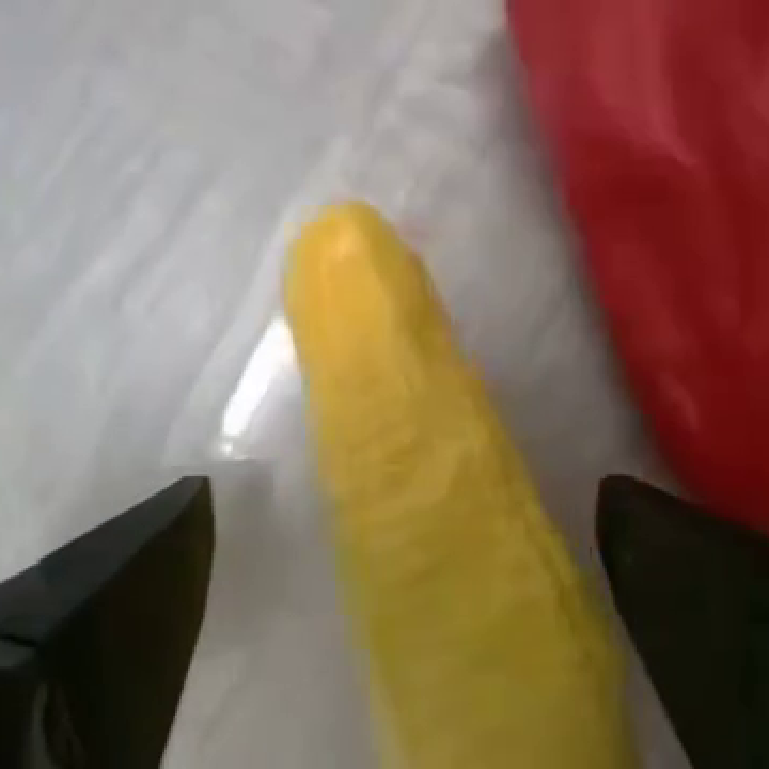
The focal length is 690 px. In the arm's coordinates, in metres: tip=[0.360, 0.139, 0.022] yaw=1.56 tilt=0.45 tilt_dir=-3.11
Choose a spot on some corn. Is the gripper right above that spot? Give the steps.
Corn: pixel (443, 532)
Going straight down, the gripper lands at: (403, 508)
Gap right in the picture ≈ 0.006 m
Gap up in the picture ≈ -0.004 m
Picture right, in the arm's axes = (cos(yaw), sin(yaw)) = (cos(1.56), sin(1.56)) = (0.011, 1.000)
Picture up, in the arm's axes = (-sin(yaw), cos(yaw)) = (-1.000, 0.011)
Move = gap right * picture right + gap up * picture up = 0.006 * (0.011, 1.000) + (-0.004) * (-1.000, 0.011) = (0.004, 0.006) m
Target = tip + move = (0.360, 0.139) + (0.004, 0.006) = (0.364, 0.145) m
Distance to move = sqrt(0.004^2 + 0.006^2) = 0.007 m
Lined up (within 0.02 m)? 0.007 < 0.02, so yes
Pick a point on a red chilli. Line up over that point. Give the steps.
Red chilli: pixel (720, 278)
Going straight down, the gripper lands at: (403, 508)
Gap right in the picture ≈ 0.051 m
Gap up in the picture ≈ 0.038 m
Picture right, in the arm's axes = (cos(yaw), sin(yaw)) = (cos(1.56), sin(1.56)) = (0.011, 1.000)
Picture up, in the arm's axes = (-sin(yaw), cos(yaw)) = (-1.000, 0.011)
Move = gap right * picture right + gap up * picture up = 0.051 * (0.011, 1.000) + 0.038 * (-1.000, 0.011) = (-0.037, 0.051) m
Target = tip + move = (0.360, 0.139) + (-0.037, 0.051) = (0.323, 0.190) m
Distance to move = sqrt((-0.037)^2 + 0.051^2) = 0.063 m
Lined up to begin with (within 0.02 m)? 0.063 >= 0.02, so no
